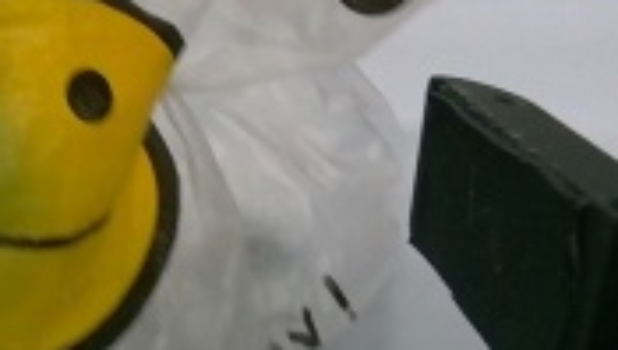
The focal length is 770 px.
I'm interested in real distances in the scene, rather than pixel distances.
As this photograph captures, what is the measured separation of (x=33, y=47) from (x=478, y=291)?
0.342 ft

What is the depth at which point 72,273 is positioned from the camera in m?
0.170

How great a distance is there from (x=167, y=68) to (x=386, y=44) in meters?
0.213

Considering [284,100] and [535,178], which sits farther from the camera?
[284,100]

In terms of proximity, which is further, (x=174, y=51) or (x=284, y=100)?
(x=284, y=100)

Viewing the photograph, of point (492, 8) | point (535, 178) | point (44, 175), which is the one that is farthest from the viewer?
point (492, 8)

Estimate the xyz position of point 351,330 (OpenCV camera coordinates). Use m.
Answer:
(0.011, 0.046, 0.242)

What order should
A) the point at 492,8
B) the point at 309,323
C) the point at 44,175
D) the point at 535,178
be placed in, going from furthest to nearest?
the point at 492,8
the point at 309,323
the point at 44,175
the point at 535,178

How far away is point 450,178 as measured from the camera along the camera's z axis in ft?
0.337

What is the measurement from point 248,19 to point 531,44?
21.2 cm

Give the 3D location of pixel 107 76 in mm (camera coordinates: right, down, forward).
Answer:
(-44, -22, 164)

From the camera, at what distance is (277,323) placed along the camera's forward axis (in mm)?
214

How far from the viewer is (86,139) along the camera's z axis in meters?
0.161

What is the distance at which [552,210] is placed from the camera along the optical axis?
84 millimetres

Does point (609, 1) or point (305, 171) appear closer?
point (305, 171)

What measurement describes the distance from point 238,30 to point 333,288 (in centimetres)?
7.9

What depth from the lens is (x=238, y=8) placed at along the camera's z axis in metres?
0.191

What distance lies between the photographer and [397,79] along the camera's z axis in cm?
35.2

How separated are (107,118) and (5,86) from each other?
0.023 meters

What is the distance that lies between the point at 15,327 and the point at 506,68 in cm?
25.5

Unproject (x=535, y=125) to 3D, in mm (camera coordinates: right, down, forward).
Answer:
(25, -6, 96)

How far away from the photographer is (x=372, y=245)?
0.791 feet

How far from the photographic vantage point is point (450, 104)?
10.2cm
